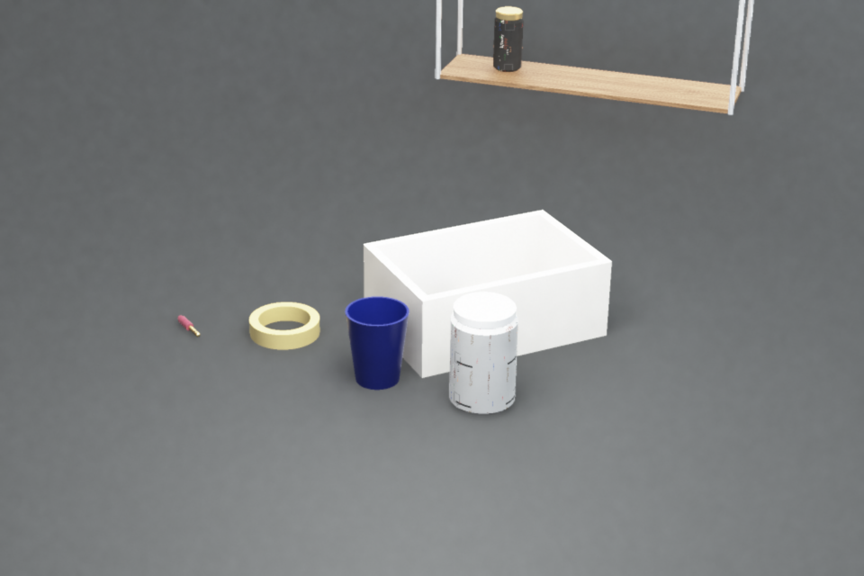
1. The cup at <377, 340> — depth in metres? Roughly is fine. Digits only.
2.1
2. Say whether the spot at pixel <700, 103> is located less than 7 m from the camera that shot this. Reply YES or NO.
YES
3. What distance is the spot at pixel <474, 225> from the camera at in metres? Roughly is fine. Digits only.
2.3
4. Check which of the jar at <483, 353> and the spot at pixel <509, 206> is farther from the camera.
spot at pixel <509, 206>
